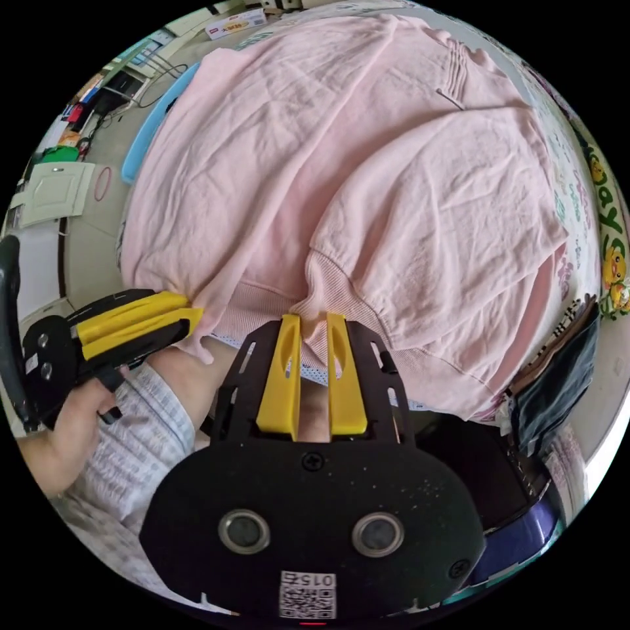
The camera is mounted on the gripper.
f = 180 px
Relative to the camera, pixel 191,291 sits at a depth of 0.184 m.
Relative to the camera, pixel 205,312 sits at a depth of 0.185 m.
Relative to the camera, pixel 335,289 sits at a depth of 0.186 m.
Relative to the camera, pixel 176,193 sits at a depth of 0.140 m.
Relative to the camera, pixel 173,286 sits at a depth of 0.180 m.
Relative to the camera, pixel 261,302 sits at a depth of 0.192 m.
